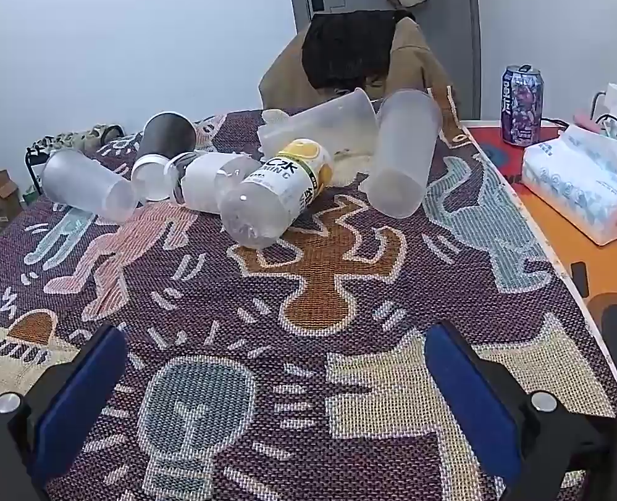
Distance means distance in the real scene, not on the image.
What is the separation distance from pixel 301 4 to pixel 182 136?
135.5 cm

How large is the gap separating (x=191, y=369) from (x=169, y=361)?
0.79 inches

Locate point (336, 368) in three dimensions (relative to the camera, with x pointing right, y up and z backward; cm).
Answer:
(2.0, -7.8, -24.2)

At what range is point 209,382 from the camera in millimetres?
242

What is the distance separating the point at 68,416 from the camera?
0.072 metres

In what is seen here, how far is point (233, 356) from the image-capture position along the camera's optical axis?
25.6 cm

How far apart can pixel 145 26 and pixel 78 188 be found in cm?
155.0

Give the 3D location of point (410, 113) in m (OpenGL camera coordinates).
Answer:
(0.124, 0.159, -0.419)

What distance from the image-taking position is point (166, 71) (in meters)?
1.646

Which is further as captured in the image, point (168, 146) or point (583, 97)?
point (583, 97)

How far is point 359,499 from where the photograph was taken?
170 mm

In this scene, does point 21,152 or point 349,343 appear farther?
point 21,152

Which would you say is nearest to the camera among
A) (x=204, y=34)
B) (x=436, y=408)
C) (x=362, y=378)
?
(x=436, y=408)

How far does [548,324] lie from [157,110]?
1.976 metres

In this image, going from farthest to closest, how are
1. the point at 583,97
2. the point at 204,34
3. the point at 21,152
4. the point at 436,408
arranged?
1. the point at 21,152
2. the point at 204,34
3. the point at 583,97
4. the point at 436,408

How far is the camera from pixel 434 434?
0.193 metres

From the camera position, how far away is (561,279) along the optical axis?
10.45 inches

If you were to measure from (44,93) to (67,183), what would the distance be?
6.215 feet

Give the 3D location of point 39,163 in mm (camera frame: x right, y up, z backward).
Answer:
(-1526, 470, -1721)

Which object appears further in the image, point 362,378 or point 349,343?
point 349,343

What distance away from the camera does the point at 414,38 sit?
2.677 feet

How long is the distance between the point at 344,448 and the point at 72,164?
475 mm

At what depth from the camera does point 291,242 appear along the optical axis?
0.359m
